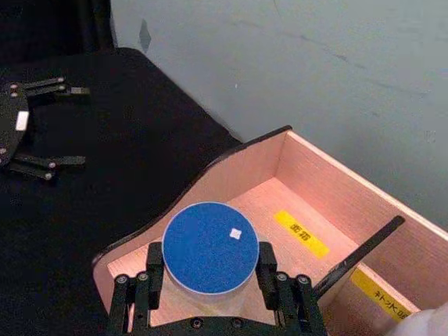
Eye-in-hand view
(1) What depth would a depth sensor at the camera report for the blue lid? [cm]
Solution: approx. 14.9 cm
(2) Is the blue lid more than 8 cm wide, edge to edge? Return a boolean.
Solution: false
